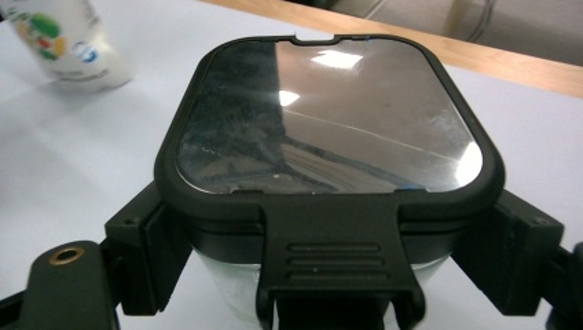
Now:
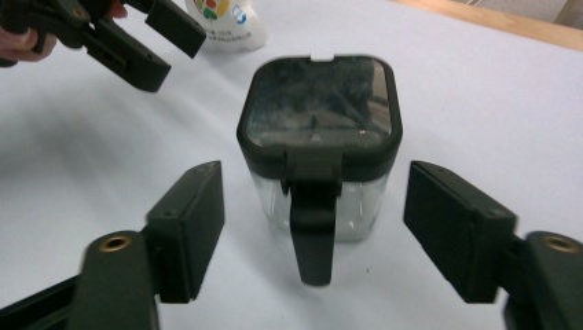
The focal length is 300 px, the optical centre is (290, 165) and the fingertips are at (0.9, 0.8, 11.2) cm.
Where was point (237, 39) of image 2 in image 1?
[92, 78]
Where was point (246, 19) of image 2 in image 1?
[98, 56]
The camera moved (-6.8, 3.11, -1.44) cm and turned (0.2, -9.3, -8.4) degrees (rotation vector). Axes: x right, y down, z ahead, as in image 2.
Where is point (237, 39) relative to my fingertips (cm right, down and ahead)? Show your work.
In image 1: (92, 78)
Lens distortion: small
Corrected for the turn = (92, 78) rotated by (-0.2, 9.3, 8.4) degrees = (169, 64)
Disparity in x = 169 - 237 = -68 px
Pixels from centre = 169 - 290 = -121 px
Depth = (focal length * move right - pixels from centre * move ahead) / disparity = (300 * (-6.8) - (-121) * (-1.44)) / (-68) = (-2040 - 174.24) / (-68) = -2214.24 / (-68) = 32.6 cm
Right of the camera ≈ -5.8 cm
Down from the camera ≈ -13.8 cm
Offset = (right, down, depth) - fingertips = (-5.8, -13.8, 32.6) - (0.9, 0.8, 11.2) = (-6.7, -14.6, 21.4) cm
Between the fingers? no
